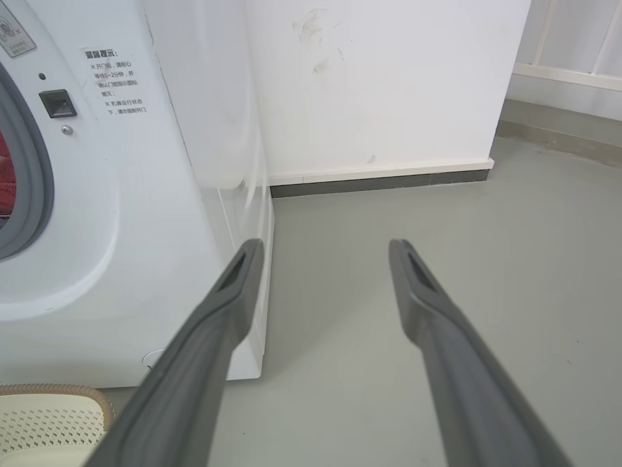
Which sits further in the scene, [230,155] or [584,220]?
[584,220]

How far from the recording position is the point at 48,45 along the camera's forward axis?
0.24 meters

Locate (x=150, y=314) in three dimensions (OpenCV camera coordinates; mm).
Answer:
(-209, 105, 421)

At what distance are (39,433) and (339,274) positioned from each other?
0.59 metres

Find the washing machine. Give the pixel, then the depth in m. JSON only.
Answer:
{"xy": [135, 195], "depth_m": 0.306}

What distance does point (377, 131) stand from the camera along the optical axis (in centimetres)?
89.5

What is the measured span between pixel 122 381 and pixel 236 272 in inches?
22.55

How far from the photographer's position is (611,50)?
1065 millimetres

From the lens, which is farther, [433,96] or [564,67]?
[564,67]

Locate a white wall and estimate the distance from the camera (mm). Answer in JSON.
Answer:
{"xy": [376, 85], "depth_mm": 815}

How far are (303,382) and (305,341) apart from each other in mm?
80

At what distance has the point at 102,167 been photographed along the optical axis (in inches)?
12.02

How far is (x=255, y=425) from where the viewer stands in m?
0.52

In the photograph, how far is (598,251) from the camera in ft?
2.42

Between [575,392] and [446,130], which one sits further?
[446,130]

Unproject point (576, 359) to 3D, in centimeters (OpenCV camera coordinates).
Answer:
(47.7, 22.7, 54.7)

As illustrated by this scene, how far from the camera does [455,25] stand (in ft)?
2.39

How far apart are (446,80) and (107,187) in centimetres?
81.5

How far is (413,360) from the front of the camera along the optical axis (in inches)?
22.80
